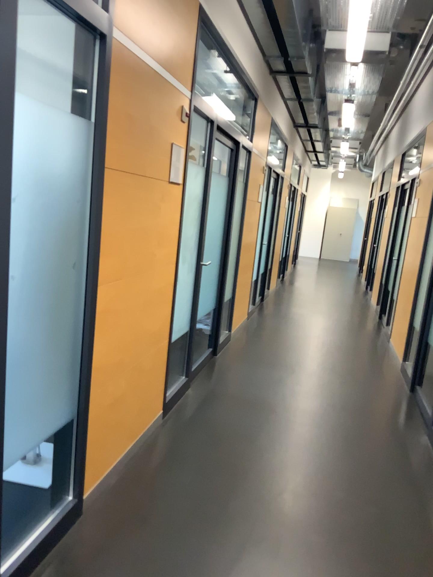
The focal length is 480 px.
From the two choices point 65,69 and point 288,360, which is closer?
point 65,69

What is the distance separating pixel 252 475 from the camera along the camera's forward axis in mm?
2660

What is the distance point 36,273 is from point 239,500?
157 centimetres

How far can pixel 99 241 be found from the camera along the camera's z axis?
2.01m

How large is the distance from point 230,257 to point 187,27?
235cm

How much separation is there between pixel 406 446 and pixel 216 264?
6.95 ft

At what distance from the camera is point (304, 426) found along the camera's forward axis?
336 centimetres

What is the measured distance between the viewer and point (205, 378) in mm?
4047

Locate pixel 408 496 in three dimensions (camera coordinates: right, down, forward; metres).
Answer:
(1.06, 1.16, 2.64)

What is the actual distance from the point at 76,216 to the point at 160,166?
2.67 feet

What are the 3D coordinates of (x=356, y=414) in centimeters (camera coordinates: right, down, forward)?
(106, 98, 365)

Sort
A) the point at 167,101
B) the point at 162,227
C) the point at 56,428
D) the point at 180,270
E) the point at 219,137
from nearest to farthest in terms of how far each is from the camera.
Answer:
the point at 56,428 < the point at 167,101 < the point at 162,227 < the point at 180,270 < the point at 219,137

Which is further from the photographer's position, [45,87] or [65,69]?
[65,69]

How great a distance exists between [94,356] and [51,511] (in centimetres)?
71

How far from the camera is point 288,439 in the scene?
10.3ft

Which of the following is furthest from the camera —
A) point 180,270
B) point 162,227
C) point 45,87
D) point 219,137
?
point 219,137

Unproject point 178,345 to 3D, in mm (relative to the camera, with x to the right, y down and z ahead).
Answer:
(-280, 415, 3402)

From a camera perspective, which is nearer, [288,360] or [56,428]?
[56,428]

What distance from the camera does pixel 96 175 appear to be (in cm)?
194

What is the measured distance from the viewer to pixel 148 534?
2.12m

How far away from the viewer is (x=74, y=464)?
7.01 ft

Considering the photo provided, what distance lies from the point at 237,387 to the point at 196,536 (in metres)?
1.84

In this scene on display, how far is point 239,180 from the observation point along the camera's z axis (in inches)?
187
